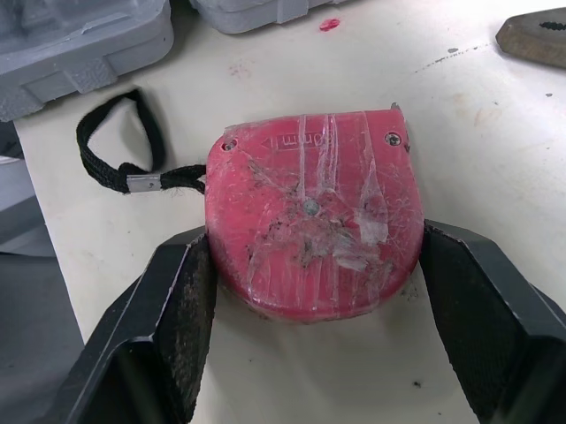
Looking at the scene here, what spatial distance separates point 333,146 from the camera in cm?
9.7

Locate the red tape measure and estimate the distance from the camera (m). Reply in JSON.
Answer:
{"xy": [309, 213], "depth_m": 0.088}

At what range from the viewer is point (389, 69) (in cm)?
13.5

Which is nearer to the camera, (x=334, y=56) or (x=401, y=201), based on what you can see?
(x=401, y=201)

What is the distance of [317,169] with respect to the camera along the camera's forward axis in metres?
0.094

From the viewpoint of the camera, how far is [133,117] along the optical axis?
0.410 ft

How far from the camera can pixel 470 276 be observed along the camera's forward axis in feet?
0.230

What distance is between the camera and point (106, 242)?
10.6 centimetres

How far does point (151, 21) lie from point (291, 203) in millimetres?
80

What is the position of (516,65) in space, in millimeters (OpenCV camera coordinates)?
(91, -56, 135)

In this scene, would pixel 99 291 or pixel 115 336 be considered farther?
pixel 99 291

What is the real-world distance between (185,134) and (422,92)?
0.290 ft

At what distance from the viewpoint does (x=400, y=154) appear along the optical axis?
9.7 centimetres

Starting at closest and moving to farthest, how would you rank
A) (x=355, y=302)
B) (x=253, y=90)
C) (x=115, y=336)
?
(x=115, y=336), (x=355, y=302), (x=253, y=90)

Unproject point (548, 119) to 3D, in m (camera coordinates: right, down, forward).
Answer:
(0.095, -0.032, 0.125)

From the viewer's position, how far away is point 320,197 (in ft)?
0.296

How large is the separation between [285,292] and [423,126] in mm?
81

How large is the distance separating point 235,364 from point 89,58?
106 millimetres
